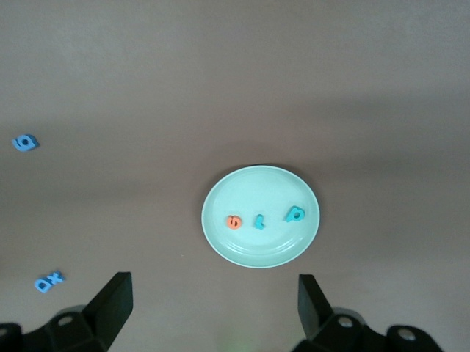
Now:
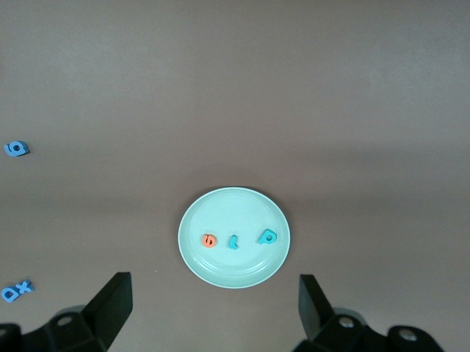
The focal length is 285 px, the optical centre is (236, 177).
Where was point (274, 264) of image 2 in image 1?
[303, 241]
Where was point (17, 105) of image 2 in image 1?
[18, 96]
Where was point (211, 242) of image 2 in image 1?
[236, 223]
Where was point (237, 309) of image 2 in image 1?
[267, 287]
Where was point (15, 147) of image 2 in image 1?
[24, 141]
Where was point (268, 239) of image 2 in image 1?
[296, 216]
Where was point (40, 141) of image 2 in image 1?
[48, 133]
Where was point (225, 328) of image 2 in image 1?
[256, 306]
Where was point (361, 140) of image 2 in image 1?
[395, 102]
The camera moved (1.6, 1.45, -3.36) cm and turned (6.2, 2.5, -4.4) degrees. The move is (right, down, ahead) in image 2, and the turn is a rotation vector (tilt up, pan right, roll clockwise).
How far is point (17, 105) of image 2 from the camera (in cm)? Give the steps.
Match in image 1: (18, 96)
Lens distortion: small
Without the rotation = (18, 96) rotated by (-6.2, -2.5, 4.4) degrees = (10, 109)
Shift in x = 10 − 17 = -7 px, too small to triangulate
Estimated depth ≈ 46.8 cm
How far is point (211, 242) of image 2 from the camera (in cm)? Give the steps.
Match in image 1: (236, 223)
Lens distortion: small
Without the rotation = (236, 223) rotated by (-6.2, -2.5, 4.4) degrees = (219, 255)
Shift in y = 255 − 242 = 13 px
Pixels from centre = 255 − 177 = 78 px
Depth = (focal length × move down − pixels from centre × move ahead) / shift = (285 × 1.45 − 78 × (-3.36)) / 13 = (413.25 − (-262.08)) / 13 = 675.33 / 13 = 51.9 cm
